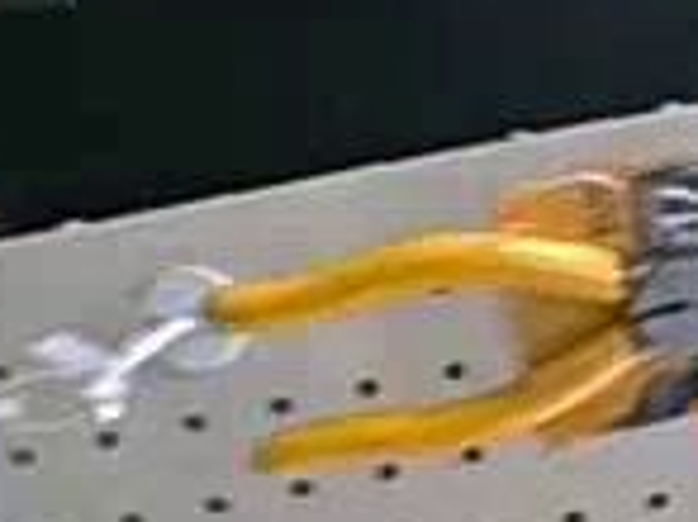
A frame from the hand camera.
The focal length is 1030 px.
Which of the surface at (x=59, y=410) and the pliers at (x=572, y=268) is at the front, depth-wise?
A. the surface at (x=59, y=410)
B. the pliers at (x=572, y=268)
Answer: B. the pliers at (x=572, y=268)
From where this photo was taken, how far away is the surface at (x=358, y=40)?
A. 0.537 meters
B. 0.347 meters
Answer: B. 0.347 meters
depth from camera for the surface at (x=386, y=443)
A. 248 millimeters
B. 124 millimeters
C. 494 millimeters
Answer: A. 248 millimeters
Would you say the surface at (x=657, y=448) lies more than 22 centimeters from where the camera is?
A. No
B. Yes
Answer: B. Yes
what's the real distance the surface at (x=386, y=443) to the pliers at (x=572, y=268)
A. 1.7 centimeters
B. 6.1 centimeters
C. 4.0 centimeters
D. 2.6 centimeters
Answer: B. 6.1 centimeters
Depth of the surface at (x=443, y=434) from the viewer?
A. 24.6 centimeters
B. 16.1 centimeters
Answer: A. 24.6 centimeters
